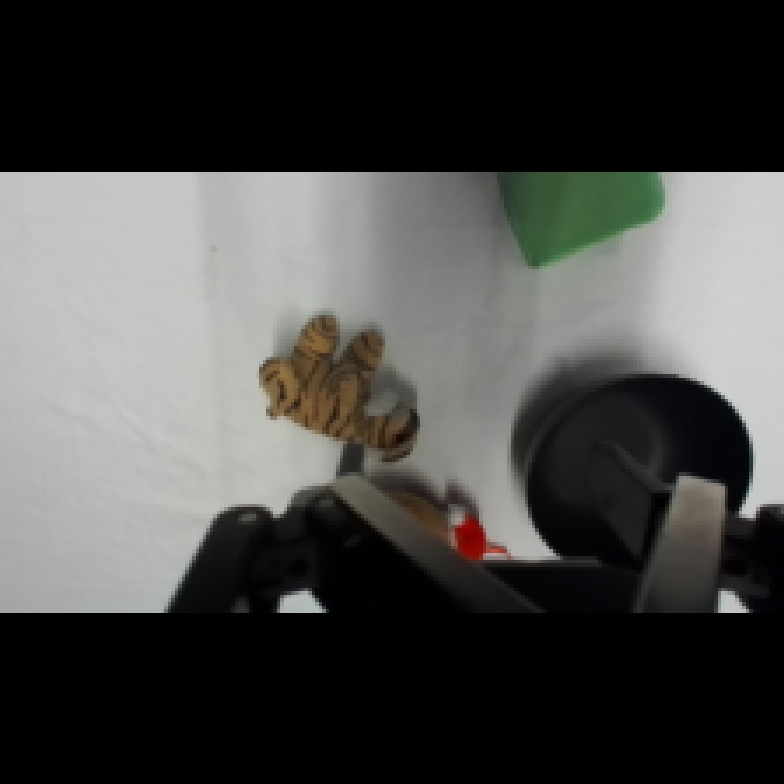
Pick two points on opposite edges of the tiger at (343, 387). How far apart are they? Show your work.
Actual span ≈ 9.6 cm
Edge pixels: (325, 437), (366, 329)
Span in the image = √((366 - 325)² + (437 - 329)²) = 116 px
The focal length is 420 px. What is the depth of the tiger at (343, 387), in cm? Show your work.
Depth = focal length × actual span / span in the image = 420 × 9.6 / 116 = 34.8 cm
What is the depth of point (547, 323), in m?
0.369
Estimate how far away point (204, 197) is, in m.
0.346
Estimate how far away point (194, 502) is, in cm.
41.9
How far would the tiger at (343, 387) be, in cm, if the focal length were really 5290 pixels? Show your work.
Depth = focal length × actual span / span in the image = 5290 × 9.6 / 116 = 437.8 cm
